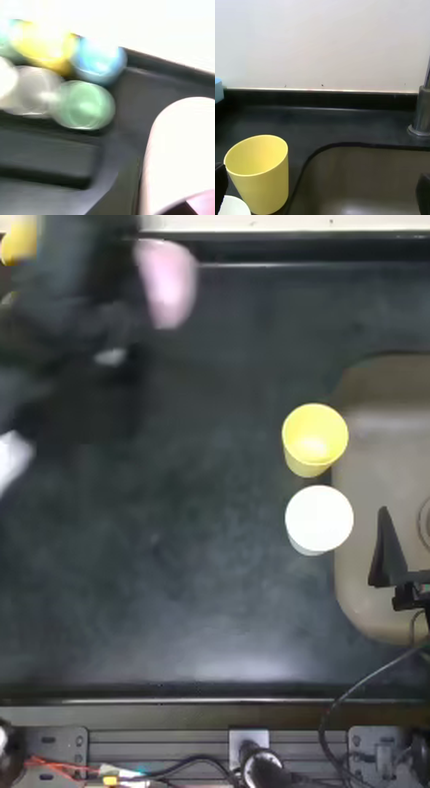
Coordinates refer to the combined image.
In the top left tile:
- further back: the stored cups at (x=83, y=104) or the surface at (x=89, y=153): surface at (x=89, y=153)
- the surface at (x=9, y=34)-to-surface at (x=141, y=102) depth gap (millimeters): 85
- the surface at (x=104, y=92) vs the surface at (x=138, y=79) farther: surface at (x=138, y=79)
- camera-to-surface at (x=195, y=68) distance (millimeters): 401
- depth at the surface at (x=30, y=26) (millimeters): 357
